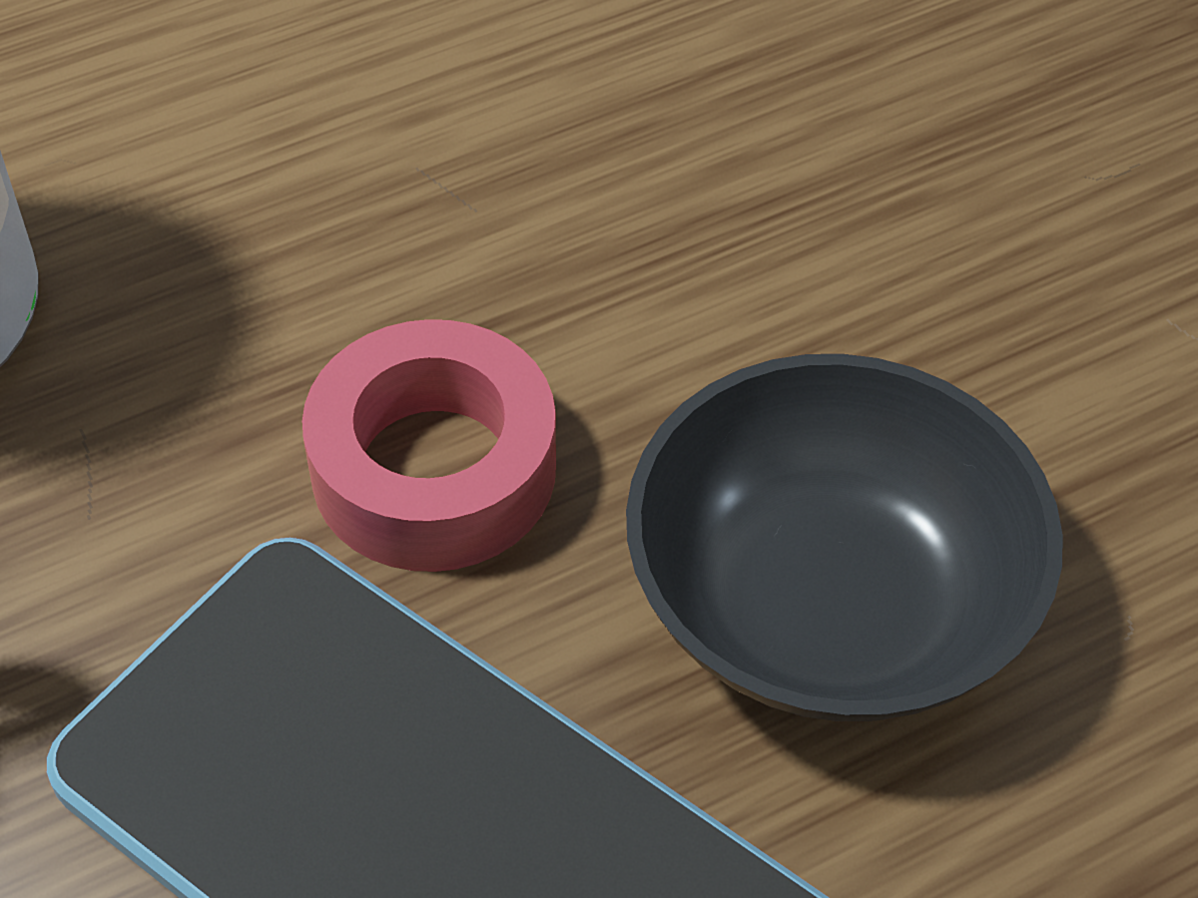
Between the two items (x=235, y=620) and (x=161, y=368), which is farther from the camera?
(x=161, y=368)

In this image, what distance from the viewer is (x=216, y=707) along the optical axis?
15.79 inches

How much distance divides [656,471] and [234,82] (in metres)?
0.175

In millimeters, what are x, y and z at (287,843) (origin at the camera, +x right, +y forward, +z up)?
(-59, 384, -74)

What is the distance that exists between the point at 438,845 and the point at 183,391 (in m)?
0.131

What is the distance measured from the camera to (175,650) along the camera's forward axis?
40.9cm

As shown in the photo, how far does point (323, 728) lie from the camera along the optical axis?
399 mm

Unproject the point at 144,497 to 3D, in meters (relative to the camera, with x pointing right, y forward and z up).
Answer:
(-0.098, 0.441, -0.010)

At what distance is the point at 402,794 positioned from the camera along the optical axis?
0.390 m

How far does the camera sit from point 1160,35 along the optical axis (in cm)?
53.0

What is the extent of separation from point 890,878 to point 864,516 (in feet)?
0.266

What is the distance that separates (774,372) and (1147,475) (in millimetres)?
88

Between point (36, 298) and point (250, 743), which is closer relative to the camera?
point (250, 743)

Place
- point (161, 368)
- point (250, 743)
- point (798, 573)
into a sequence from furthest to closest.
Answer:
point (161, 368) → point (798, 573) → point (250, 743)

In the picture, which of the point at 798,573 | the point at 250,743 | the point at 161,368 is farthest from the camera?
the point at 161,368

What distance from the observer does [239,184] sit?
0.496 meters

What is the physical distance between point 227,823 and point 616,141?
0.203m

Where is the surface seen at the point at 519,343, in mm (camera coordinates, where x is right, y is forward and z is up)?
(-18, 467, 24)

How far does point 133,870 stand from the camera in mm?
389

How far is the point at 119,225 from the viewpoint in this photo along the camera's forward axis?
48.7cm

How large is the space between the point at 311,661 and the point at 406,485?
4.1 cm

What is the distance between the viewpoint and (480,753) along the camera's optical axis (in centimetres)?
39.6
